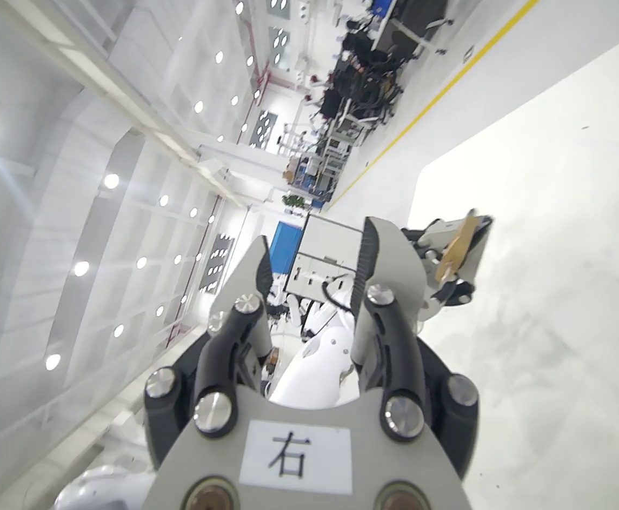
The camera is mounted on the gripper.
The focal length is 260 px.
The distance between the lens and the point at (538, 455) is 246 mm.
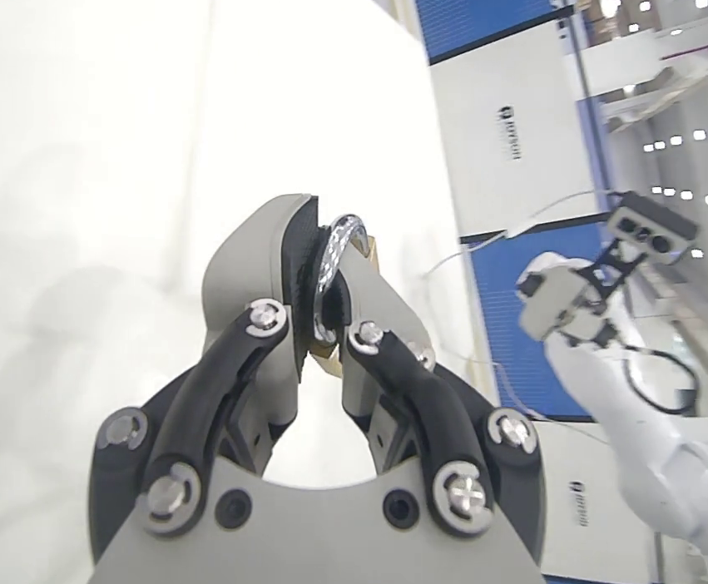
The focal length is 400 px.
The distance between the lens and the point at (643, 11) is 4394 mm.
